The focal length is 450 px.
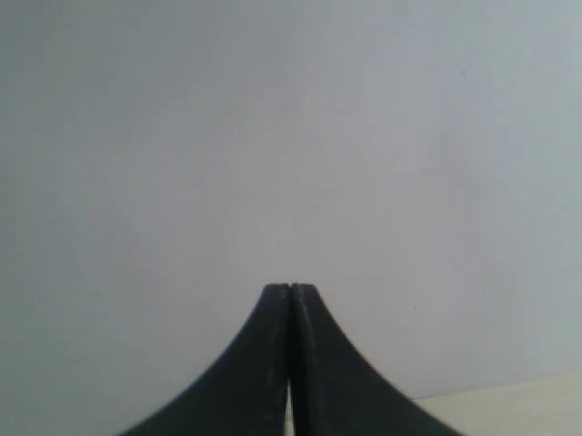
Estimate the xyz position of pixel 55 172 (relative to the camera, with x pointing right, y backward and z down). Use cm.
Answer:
(-29.6, -57.4, -3.3)

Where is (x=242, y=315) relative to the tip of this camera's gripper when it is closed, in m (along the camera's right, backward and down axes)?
(-0.072, -0.550, 0.144)

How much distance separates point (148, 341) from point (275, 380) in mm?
626

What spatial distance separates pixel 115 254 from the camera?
0.611 meters

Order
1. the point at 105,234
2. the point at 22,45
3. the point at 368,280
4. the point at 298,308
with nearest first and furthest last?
the point at 298,308, the point at 22,45, the point at 105,234, the point at 368,280

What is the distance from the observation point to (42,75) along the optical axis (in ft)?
1.802

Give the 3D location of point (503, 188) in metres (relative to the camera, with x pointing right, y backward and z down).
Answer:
(0.345, -0.728, -0.015)

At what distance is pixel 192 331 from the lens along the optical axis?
65.6 centimetres

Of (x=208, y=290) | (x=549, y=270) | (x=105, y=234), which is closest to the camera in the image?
(x=105, y=234)

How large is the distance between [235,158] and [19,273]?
1.042 feet

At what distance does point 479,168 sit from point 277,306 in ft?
2.248

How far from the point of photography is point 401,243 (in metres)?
0.707

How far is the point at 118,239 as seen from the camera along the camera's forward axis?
60.8 centimetres

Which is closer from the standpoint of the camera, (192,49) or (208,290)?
(192,49)

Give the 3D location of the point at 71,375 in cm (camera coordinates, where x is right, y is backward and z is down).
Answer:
(-30.3, -63.0, 24.8)

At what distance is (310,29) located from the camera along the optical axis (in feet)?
2.000

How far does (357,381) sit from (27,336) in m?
0.664

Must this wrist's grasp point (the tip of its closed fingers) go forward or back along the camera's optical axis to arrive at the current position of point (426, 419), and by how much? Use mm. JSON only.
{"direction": "back", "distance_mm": 57}

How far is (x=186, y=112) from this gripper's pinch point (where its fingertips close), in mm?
515

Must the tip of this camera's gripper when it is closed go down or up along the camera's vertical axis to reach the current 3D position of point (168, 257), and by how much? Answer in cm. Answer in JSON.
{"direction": "down", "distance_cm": 5.2}

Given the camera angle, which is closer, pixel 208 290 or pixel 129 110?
pixel 129 110

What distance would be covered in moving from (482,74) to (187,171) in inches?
18.08

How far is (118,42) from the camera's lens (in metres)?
0.561

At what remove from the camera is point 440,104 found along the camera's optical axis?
0.674 m

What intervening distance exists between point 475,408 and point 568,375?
220 millimetres

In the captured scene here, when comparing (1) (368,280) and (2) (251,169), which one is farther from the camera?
(1) (368,280)

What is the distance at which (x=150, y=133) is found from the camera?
0.590 meters
